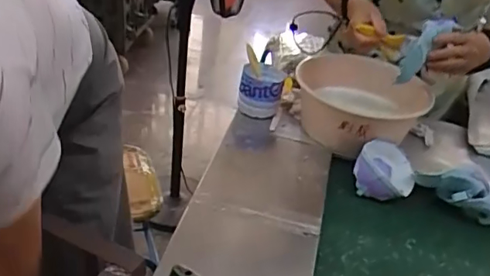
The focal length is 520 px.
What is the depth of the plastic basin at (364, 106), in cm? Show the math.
Opposite edges: (300, 103), (434, 103)
Real size ≈ 30.2 cm
Apparent size = 434 - 300 = 134 px
Distance = focal length · real size / apparent size = 520 · 30.2 / 134 = 117.2 cm
